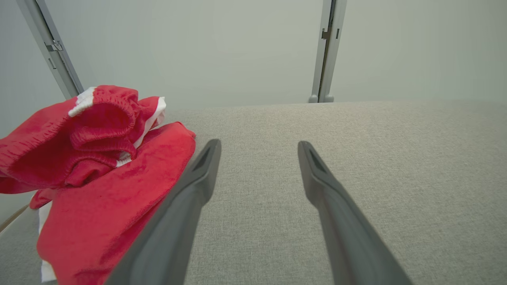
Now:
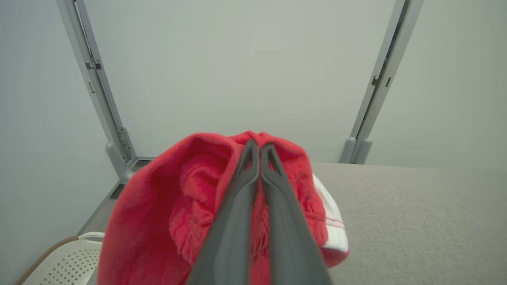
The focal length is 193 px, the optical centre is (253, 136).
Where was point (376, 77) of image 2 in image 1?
[325, 30]
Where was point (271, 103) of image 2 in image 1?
[230, 67]
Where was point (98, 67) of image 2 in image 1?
[60, 48]
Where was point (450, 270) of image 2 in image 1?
[362, 154]
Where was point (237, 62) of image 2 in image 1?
[190, 28]
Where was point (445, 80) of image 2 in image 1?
[392, 25]
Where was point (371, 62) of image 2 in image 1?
[317, 15]
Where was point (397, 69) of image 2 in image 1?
[344, 19]
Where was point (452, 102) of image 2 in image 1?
[404, 48]
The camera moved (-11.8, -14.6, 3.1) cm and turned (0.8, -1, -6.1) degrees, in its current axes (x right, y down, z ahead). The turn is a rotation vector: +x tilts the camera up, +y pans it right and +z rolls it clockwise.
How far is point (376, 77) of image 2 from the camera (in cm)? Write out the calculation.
Match in image 1: (325, 30)
Lens distortion: small
With the camera's turn undone = (325, 30) rotated by (-0.8, 1, 6.1) degrees = (339, 41)
Parallax in x = 339 − 376 = -37 px
Pixels from centre = 339 − 253 = 86 px
Depth = (focal length × move right − pixels from centre × move ahead) / parallax = (193 × (-11.8) − 86 × 3.1) / (-37) = (-2277.4 − 266.6) / (-37) = -2544 / (-37) = 68.8 cm
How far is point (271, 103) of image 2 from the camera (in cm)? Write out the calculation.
Match in image 1: (230, 67)
Lens distortion: small
With the camera's turn undone = (230, 67) rotated by (-0.8, 1, 6.1) degrees = (241, 68)
Parallax in y = 68 − 103 = -35 px
Pixels from centre = 68 − 136 = -68 px
Depth = (focal length × move down − pixels from centre × move ahead) / parallax = (193 × (-14.6) − (-68) × 3.1) / (-35) = (-2817.8 − (-210.8)) / (-35) = -2607 / (-35) = 74.5 cm
